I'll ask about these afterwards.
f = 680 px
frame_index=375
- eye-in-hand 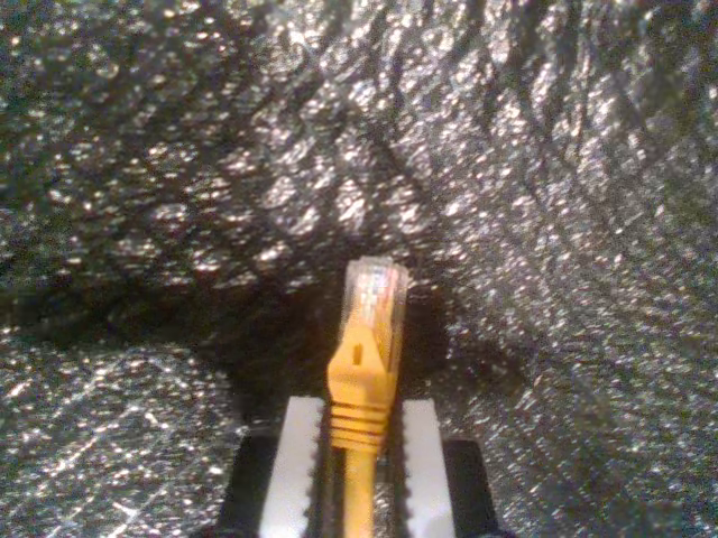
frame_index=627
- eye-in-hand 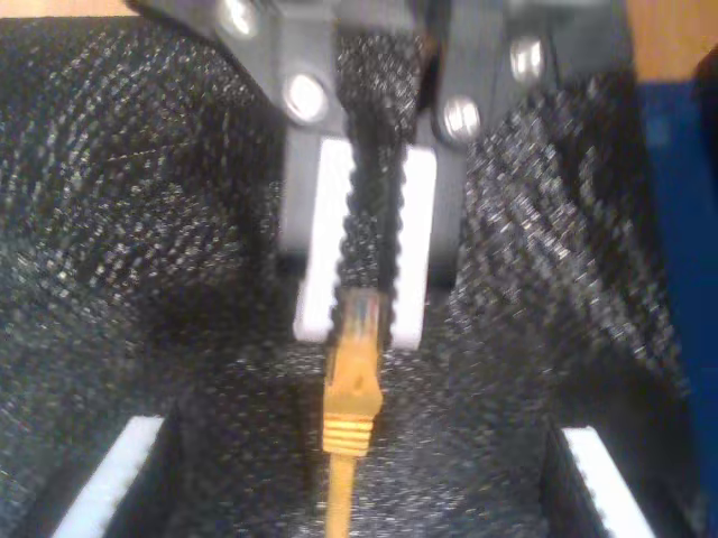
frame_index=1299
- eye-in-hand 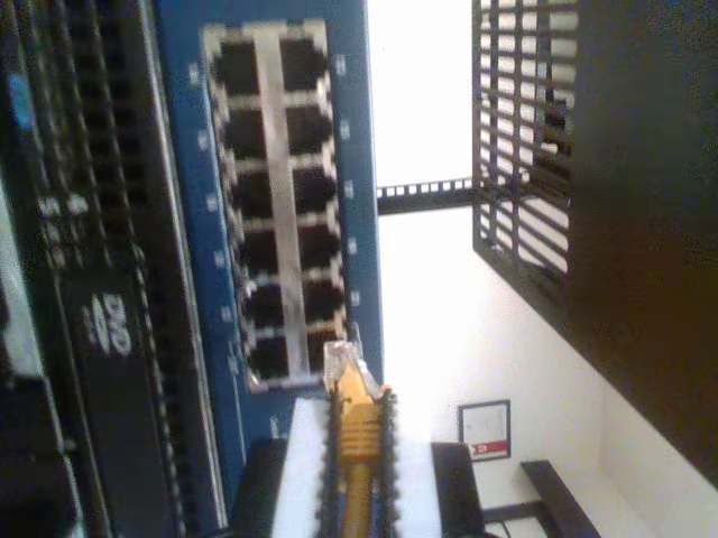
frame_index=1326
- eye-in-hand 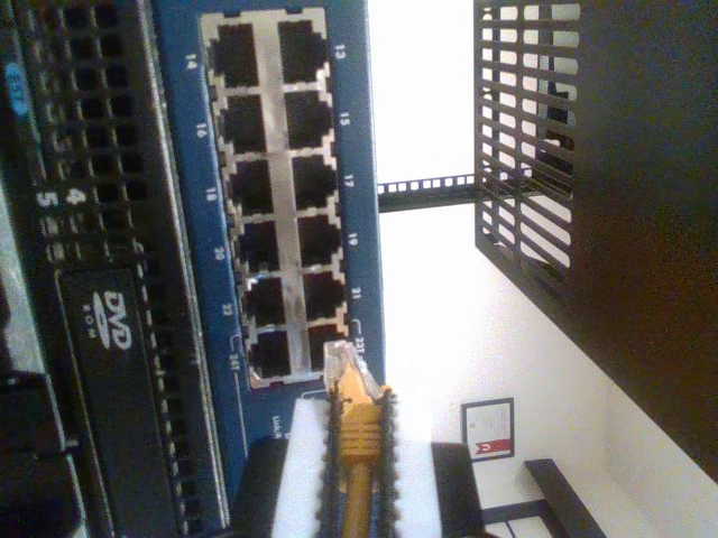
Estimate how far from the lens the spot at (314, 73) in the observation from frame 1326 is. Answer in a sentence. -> From where the picture was taken, the spot at (314, 73) in the observation from frame 1326 is about 0.149m away.
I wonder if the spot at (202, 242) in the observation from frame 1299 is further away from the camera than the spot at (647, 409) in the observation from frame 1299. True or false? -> False
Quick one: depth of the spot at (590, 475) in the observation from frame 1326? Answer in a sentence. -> From where the picture was taken, the spot at (590, 475) in the observation from frame 1326 is about 3.654m away.
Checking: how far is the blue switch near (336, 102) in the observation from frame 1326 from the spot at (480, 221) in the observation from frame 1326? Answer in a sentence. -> The distance separating the blue switch near (336, 102) in the observation from frame 1326 and the spot at (480, 221) in the observation from frame 1326 is roughly 0.464m.
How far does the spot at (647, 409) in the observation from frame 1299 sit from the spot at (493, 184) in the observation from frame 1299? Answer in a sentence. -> As the crow flies, the spot at (493, 184) in the observation from frame 1299 to the spot at (647, 409) in the observation from frame 1299 is 0.255m.
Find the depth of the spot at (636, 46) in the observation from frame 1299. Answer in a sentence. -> The estimated depth of the spot at (636, 46) in the observation from frame 1299 from the camera is 0.322m.
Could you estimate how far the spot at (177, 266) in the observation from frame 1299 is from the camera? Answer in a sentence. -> The distance between the camera and the spot at (177, 266) in the observation from frame 1299 comes out to 0.148m.
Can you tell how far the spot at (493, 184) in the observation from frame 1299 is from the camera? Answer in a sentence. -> The picture puts the spot at (493, 184) in the observation from frame 1299 at a depth of 0.552m.
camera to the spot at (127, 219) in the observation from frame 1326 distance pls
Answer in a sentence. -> From where the picture was taken, the spot at (127, 219) in the observation from frame 1326 is about 0.142m away.
